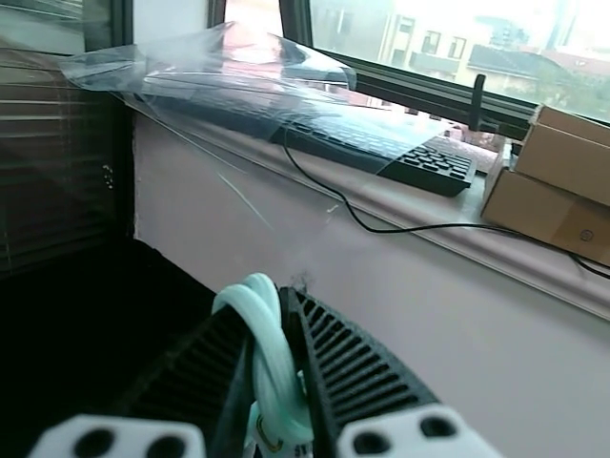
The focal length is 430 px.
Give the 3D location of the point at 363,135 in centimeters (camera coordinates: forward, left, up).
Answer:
(48.3, -6.8, 9.8)

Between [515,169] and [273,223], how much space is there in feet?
0.900

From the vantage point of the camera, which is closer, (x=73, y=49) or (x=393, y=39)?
(x=73, y=49)

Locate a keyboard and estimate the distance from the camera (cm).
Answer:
[380,143], 46.9 cm

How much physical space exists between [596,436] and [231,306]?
1.479ft

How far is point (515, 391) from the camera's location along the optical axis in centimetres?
43.5

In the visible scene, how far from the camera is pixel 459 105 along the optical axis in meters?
0.704

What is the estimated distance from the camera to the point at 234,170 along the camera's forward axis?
1.736 feet

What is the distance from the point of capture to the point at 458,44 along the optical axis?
2.415 feet

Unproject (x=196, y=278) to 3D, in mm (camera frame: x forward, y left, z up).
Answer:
(638, 156, -80)

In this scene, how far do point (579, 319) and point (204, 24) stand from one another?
60.4 centimetres

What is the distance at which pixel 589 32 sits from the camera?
0.650 meters

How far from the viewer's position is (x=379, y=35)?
2.608 feet

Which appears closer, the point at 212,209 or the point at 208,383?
the point at 208,383

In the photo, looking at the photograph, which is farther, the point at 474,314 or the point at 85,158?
the point at 85,158

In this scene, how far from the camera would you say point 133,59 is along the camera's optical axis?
0.525m

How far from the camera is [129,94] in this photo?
52.2cm

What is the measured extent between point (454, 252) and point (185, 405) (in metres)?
0.373
